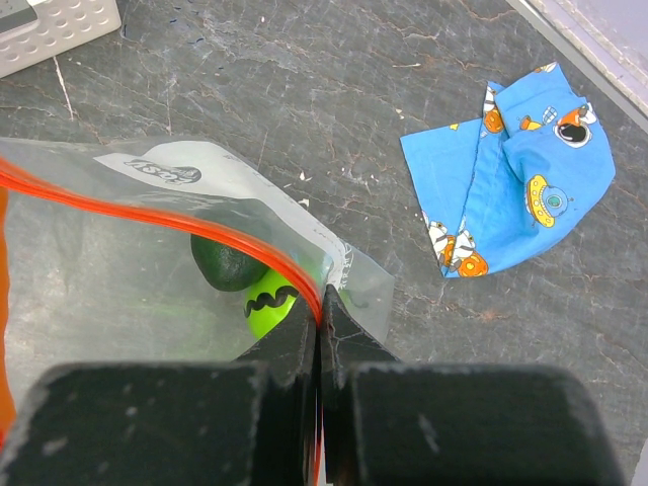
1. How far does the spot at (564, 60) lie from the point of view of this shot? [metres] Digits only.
0.48
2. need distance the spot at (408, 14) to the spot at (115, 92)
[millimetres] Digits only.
309
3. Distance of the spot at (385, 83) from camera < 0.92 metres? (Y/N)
Y
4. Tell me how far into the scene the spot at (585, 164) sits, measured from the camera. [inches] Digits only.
16
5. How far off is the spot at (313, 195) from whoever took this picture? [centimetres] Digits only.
38
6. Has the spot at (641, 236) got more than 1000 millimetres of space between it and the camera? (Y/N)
N
